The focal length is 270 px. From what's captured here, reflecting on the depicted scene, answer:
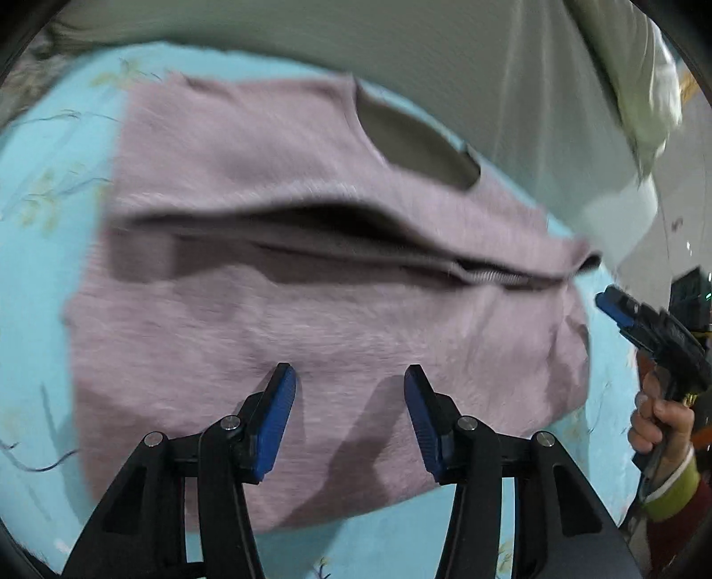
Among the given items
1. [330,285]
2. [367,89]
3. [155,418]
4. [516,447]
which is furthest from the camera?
[367,89]

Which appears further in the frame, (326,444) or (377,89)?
(377,89)

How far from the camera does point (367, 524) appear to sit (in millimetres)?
113

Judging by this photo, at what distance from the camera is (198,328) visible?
0.114m

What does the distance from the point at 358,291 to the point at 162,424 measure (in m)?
0.120

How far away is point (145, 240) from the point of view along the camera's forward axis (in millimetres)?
109

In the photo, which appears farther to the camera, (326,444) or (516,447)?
(326,444)

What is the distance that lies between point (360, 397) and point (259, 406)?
2.44 inches

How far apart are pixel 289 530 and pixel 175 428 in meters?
0.074

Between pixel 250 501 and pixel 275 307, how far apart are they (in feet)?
0.314

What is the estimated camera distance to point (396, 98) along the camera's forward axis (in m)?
0.242

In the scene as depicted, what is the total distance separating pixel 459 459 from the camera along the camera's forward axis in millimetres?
65

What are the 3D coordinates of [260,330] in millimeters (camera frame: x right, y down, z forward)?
(-43, 15, 123)

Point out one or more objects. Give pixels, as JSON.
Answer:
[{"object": "large grey striped pillow", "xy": [445, 67]}, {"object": "bed sheet", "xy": [31, 276]}, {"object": "pale cream cushion", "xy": [645, 89]}]

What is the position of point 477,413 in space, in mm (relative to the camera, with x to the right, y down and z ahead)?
(84, 76, 158)

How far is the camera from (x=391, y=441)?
13.2 cm

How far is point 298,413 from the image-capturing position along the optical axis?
0.397 feet

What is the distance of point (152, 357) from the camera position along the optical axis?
0.331ft
